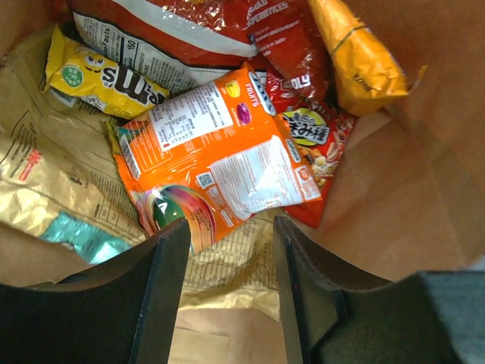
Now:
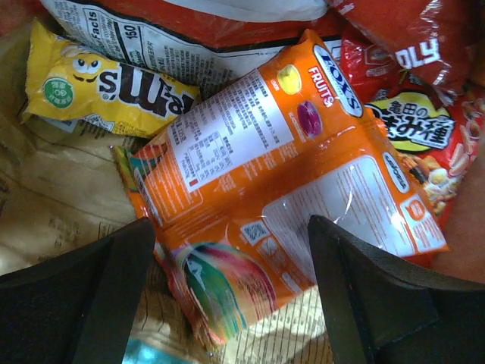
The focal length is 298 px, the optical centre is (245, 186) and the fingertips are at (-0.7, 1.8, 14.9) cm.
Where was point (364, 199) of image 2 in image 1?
[274, 164]
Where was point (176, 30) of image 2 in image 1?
[163, 48]
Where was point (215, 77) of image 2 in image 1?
[182, 84]
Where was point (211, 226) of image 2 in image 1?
[176, 173]
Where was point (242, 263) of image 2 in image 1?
[195, 201]
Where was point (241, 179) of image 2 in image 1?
[199, 145]
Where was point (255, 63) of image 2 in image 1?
[210, 77]
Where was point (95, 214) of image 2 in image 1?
[88, 164]
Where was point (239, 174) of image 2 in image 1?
[198, 142]
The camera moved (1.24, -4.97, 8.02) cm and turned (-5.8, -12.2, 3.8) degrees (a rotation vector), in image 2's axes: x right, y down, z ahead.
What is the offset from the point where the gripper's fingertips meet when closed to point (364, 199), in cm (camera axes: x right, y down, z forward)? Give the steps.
Same point in image 1: (274, 164)
Lens distortion: small
Corrected for the turn = (274, 164) rotated by (5.8, 12.2, -3.8) degrees = (339, 127)
Parallax in y = 127 - 199 = -72 px
Pixels from centre = 127 - 186 = -59 px
Depth = (focal length * move down - pixels from centre * move ahead) / parallax = (298 * (-4.97) - (-59) * 8.02) / (-72) = (-1481.06 - (-473.18)) / (-72) = -1007.88 / (-72) = 14.0 cm
Right of the camera = (x - centre x) * depth / focal length = (364 - 245) * 14.0 / 298 = 5.6 cm
Down from the camera = (y - centre y) * depth / focal length = (199 - 186) * 14.0 / 298 = 0.6 cm
From the fingertips = (right, down, depth) - fingertips = (5.6, 0.6, 14.0) - (-0.7, 1.8, 14.9) = (6.3, -1.2, -0.9) cm
Is that point where the fingertips would close? no
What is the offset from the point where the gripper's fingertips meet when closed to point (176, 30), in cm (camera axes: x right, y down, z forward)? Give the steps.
Same point in image 1: (163, 48)
Lens distortion: small
Corrected for the turn = (163, 48) rotated by (5.8, 12.2, -3.8) degrees = (216, 20)
Parallax in x = 216 - 176 = 40 px
Pixels from centre = 216 - 245 = -29 px
Depth = (focal length * move right - pixels from centre * move ahead) / parallax = (298 * 1.24 - (-29) * 8.02) / 40 = (369.52 - (-232.58)) / 40 = 602.1 / 40 = 15.1 cm
Right of the camera = (x - centre x) * depth / focal length = (176 - 245) * 15.1 / 298 = -3.5 cm
Down from the camera = (y - centre y) * depth / focal length = (30 - 186) * 15.1 / 298 = -7.9 cm
From the fingertips = (right, down, depth) - fingertips = (-3.5, -7.9, 15.1) - (-0.7, 1.8, 14.9) = (-2.8, -9.7, 0.2) cm
Is that point where the fingertips would close? no
